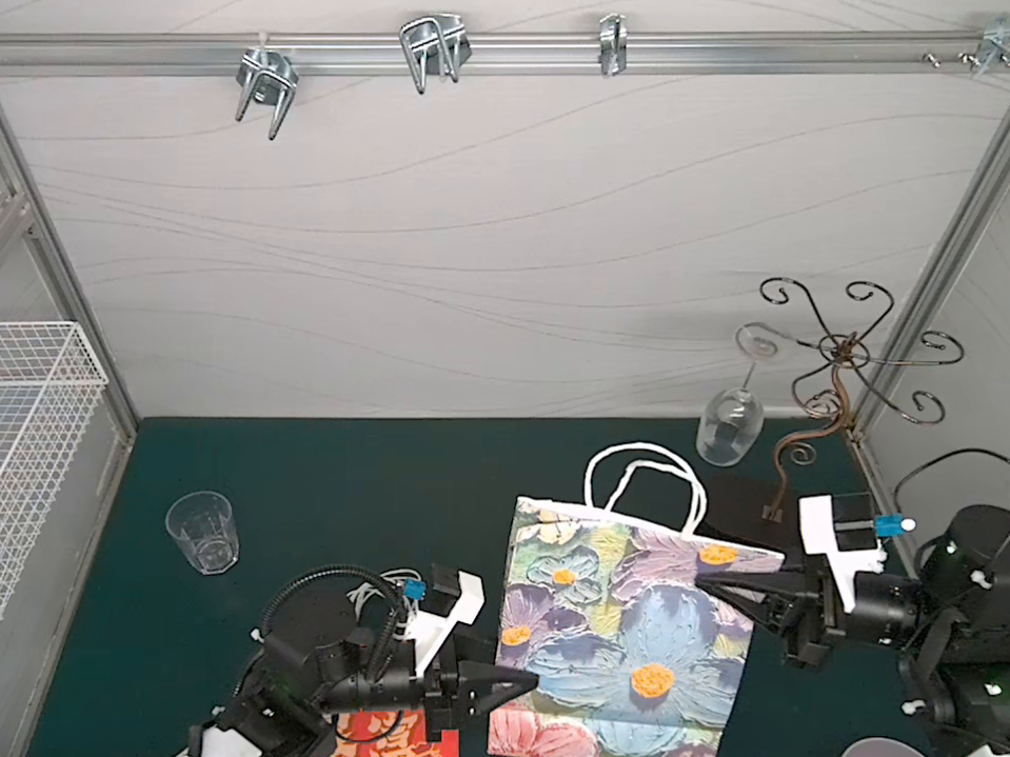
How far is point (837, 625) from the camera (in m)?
0.556
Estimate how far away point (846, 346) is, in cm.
86.5
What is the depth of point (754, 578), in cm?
59.2
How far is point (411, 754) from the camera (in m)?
0.859
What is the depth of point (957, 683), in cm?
52.0
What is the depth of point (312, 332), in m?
1.148
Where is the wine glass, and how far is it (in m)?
(731, 421), 0.954 m
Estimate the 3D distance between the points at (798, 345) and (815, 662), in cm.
42.0
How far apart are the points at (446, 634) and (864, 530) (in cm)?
31.7
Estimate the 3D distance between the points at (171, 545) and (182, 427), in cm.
28.6
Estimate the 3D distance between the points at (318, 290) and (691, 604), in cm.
70.5
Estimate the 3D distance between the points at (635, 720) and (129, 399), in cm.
93.3
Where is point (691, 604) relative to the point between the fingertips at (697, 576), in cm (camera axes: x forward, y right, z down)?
1.6, -0.1, 2.5
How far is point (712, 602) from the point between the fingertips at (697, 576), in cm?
3.1
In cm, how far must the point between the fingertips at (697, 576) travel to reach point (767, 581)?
5.5
